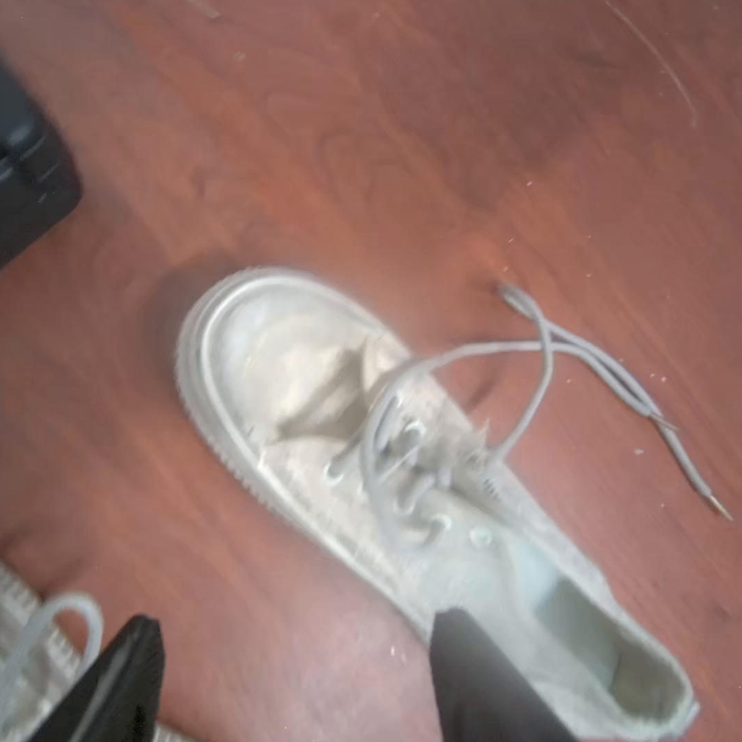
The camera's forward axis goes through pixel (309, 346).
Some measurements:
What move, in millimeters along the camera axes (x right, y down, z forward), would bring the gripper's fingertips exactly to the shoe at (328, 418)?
(11, -29, 104)

